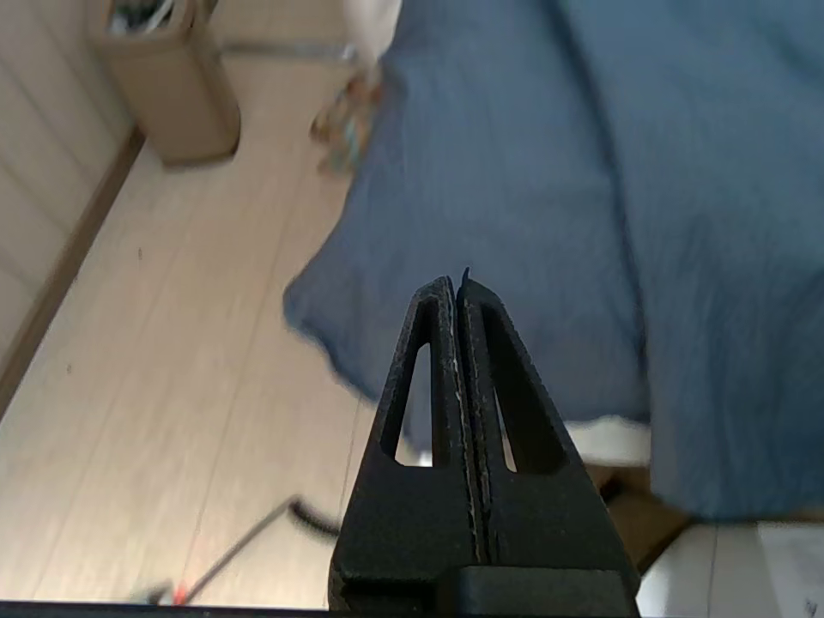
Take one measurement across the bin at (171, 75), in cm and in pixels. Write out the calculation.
Physical size ≈ 18.9 cm
Edge pixels: (121, 92), (217, 61)
Size in the image = sqrt((217 - 121)^2 + (92 - 61)^2) = 101 px
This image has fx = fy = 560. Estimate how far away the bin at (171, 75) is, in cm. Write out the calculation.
Distance from the camera = focal length * physical size / size in the image = 560 * 18.9 / 101 = 104.8 cm
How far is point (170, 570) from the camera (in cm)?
85.0
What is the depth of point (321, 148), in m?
1.285
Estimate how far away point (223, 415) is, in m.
0.974
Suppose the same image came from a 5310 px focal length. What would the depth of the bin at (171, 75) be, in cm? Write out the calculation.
Distance from the camera = focal length * physical size / size in the image = 5310 * 18.9 / 101 = 993.7 cm
